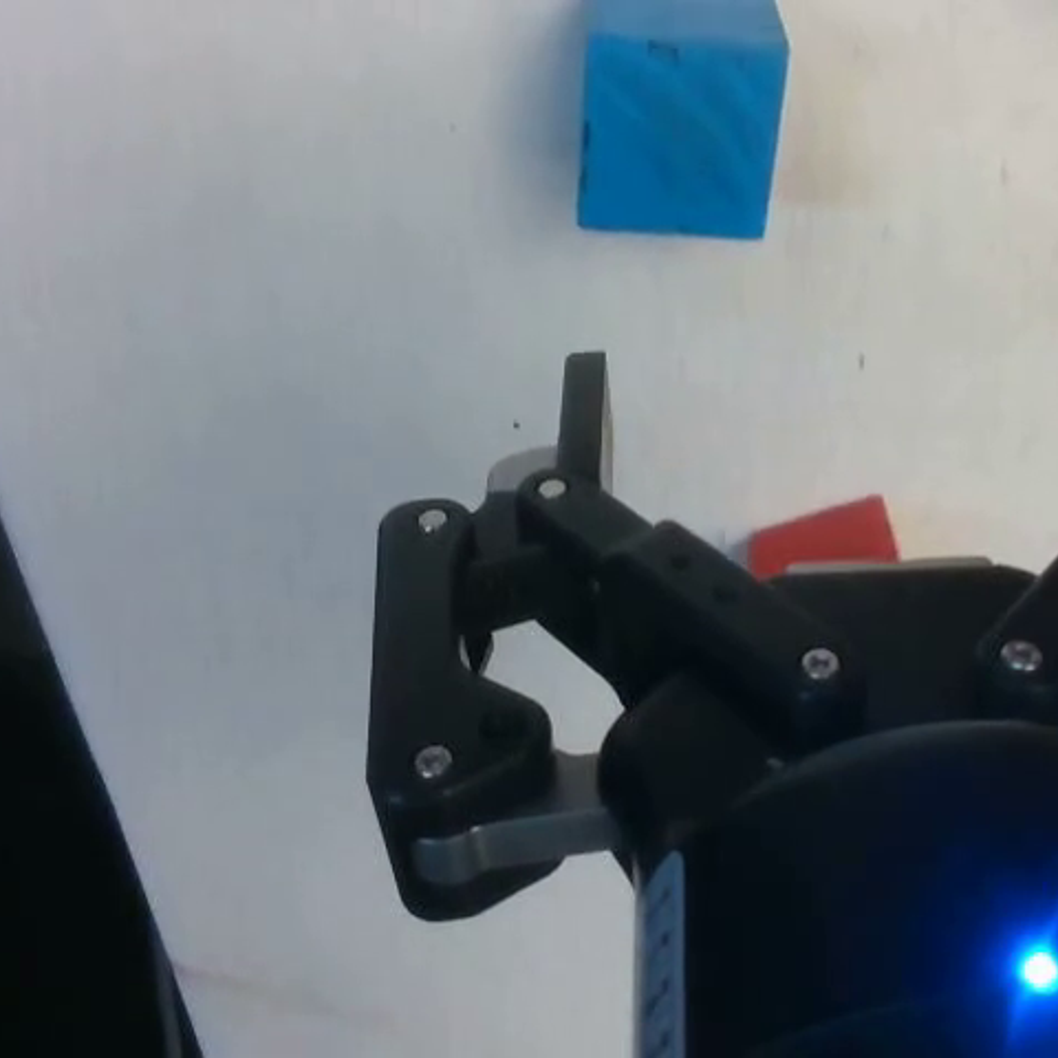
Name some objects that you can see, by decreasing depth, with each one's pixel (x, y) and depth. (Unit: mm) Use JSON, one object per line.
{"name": "red block", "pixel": [860, 530], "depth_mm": 446}
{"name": "blue cube", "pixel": [684, 98], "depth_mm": 317}

